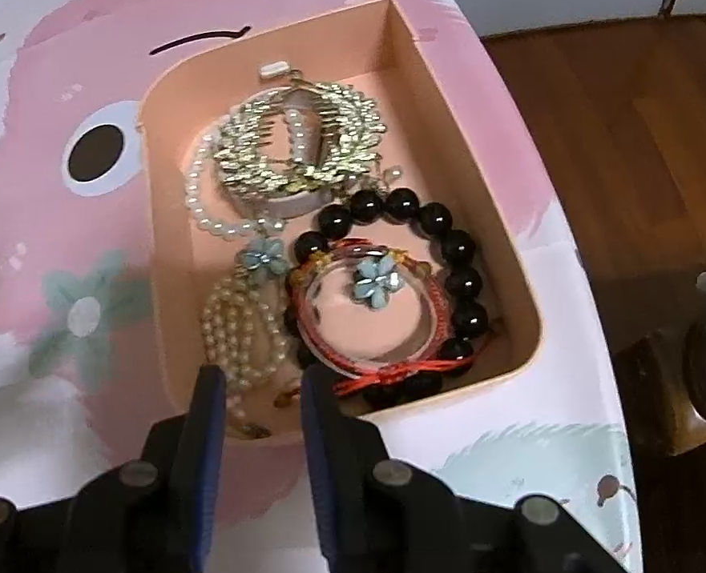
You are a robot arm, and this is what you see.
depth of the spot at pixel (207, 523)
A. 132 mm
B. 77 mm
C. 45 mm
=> B
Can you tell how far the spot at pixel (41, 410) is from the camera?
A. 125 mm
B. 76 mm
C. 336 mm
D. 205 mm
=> D
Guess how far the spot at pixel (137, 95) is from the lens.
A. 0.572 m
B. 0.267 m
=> B
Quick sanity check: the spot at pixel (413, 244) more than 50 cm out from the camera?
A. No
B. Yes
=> A
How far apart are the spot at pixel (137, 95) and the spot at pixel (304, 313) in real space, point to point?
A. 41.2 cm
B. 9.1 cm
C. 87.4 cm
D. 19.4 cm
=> D
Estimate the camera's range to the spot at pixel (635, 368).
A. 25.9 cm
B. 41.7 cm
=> B
